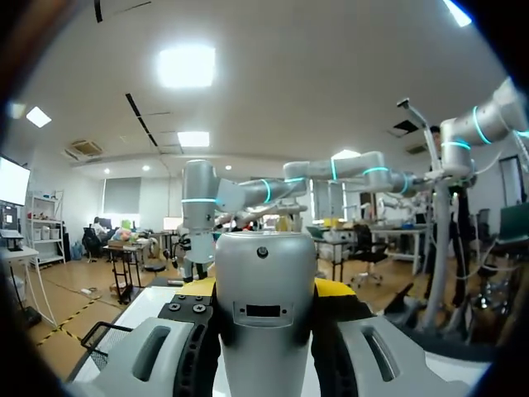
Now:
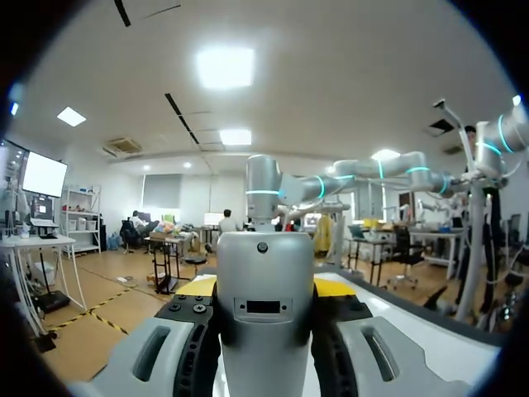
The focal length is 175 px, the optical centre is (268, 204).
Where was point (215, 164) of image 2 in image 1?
[173, 166]
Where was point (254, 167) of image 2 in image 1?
[189, 174]
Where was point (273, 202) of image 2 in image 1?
[208, 210]
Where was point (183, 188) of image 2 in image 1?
[142, 192]
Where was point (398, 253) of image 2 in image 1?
[360, 251]
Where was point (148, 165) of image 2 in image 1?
[108, 169]
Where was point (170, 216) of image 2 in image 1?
[129, 222]
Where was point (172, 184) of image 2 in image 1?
[132, 188]
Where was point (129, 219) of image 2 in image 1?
[90, 226]
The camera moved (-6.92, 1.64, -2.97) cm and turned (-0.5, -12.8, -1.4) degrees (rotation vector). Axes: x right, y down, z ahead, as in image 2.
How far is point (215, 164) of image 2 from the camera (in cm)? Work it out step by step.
In image 1: (173, 166)
Lens distortion: too large to triangulate
Estimated depth ≈ 446.0 cm
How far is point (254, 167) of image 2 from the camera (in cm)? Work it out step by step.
In image 1: (189, 174)
Lens distortion: too large to triangulate
Estimated depth ≈ 50.9 cm
